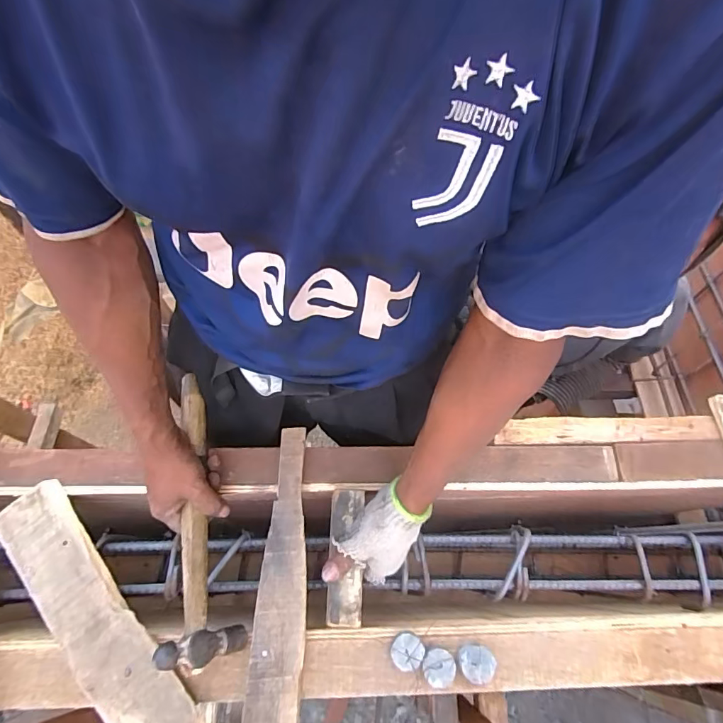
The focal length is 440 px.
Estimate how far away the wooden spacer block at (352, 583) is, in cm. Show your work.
Edge pixels: (346, 488), (343, 629)
Physical size across the line of sight ≈ 16.7 cm
Size in pixels = √((346 - 343)² + (629 - 488)²) = 141 px
Distance = focal length · physical size / size in pixels = 440 · 16.7 / 141 = 52.1 cm
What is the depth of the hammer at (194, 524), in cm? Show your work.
Edge pixels: (192, 378), (160, 670)
Physical size across the line of sight ≈ 34.7 cm
Size in pixels = √((192 - 160)² + (670 - 378)²) = 294 px
Distance = focal length · physical size / size in pixels = 440 · 34.7 / 294 = 51.9 cm
